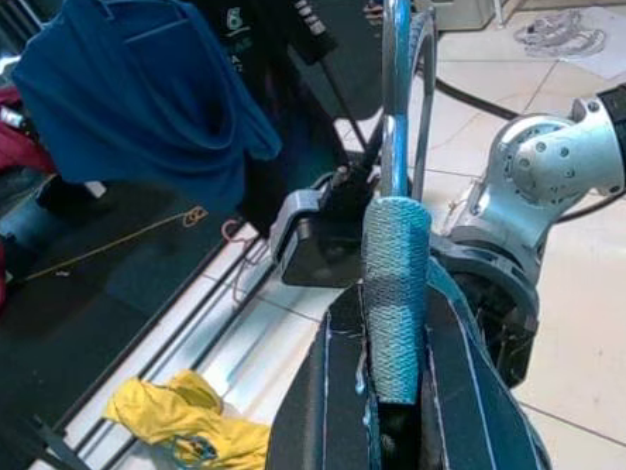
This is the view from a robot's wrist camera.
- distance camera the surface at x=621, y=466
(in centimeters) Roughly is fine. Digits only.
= 82
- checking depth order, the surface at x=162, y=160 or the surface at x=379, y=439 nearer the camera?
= surface at x=379, y=439
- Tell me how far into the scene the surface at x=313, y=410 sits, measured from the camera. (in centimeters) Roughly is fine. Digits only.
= 7
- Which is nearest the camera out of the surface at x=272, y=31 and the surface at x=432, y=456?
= surface at x=432, y=456
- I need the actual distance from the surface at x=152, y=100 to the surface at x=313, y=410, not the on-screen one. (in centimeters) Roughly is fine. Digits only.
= 96
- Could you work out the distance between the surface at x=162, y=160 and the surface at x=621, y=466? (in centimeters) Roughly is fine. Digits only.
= 88
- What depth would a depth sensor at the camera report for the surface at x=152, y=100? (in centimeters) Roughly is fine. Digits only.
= 96
